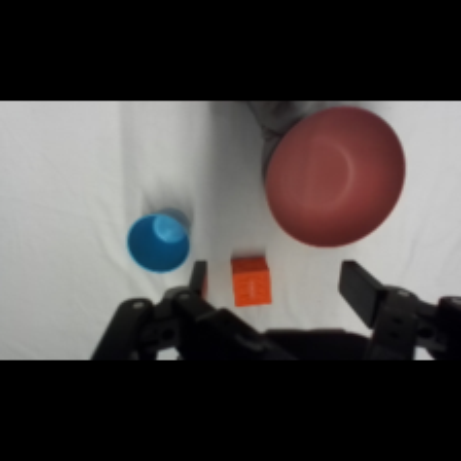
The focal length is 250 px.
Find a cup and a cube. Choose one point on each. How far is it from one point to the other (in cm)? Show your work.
Cup: at (157, 243), depth ≈ 38.3 cm
Cube: at (250, 280), depth ≈ 36.2 cm
Difference across the image ≈ 15.1 cm
Depth difference = 38.3 − 36.2 = 2.1 cm
Total distance = √(difference across the image² + depth difference²) = √(15.1² + 2.1²) = 15.2 cm
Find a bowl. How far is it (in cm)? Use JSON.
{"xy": [334, 175], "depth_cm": 36.7}
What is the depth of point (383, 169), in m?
0.339
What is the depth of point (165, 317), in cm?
10.2
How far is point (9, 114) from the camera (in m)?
0.337
